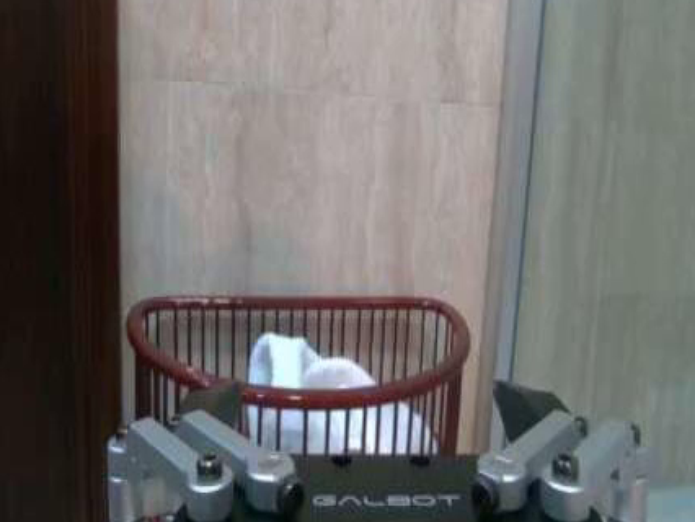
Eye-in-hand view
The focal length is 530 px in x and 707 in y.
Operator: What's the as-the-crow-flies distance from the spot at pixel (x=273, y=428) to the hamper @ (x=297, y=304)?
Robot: approx. 20.6 cm
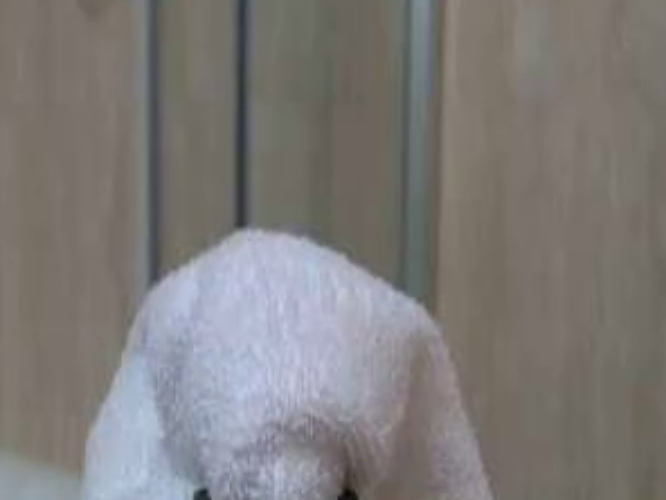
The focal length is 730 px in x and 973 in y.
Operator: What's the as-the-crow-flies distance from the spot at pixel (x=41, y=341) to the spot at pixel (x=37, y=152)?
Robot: approx. 22.6 cm
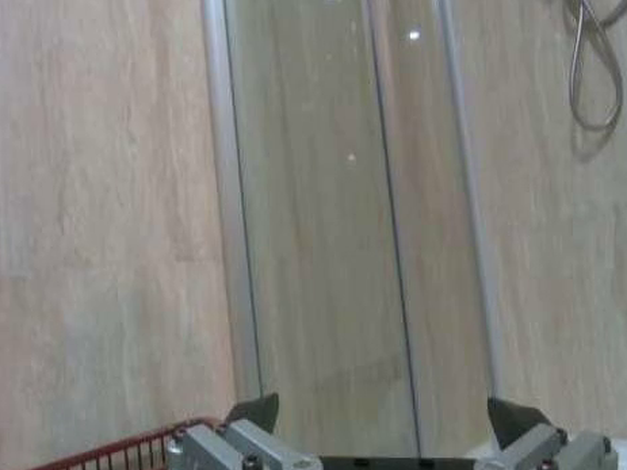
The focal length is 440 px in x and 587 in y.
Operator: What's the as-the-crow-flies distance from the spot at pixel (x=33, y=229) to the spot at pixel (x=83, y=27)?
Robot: approx. 25.7 cm
